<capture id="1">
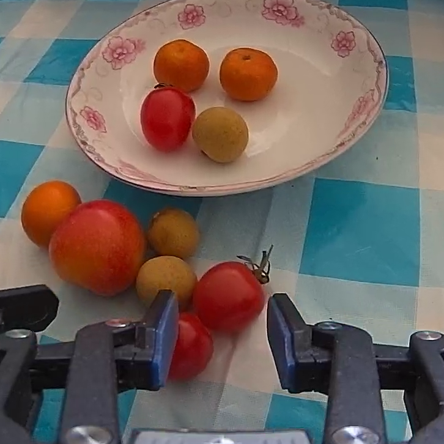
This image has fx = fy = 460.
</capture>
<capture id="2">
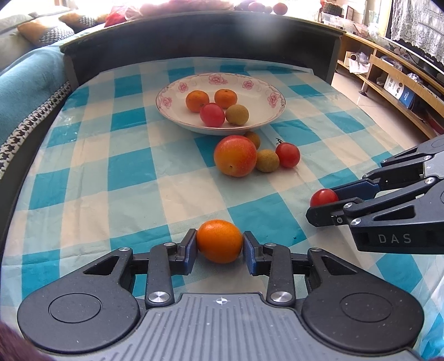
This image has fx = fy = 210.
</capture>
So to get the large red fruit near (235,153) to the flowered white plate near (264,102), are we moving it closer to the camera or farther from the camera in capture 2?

farther

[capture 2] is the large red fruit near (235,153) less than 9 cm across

yep

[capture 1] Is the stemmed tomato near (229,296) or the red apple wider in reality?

the red apple

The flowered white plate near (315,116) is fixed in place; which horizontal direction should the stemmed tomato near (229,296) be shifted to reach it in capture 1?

right

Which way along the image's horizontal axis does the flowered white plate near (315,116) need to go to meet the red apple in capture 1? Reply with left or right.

left

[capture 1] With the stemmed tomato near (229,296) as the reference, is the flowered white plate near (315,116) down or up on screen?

up

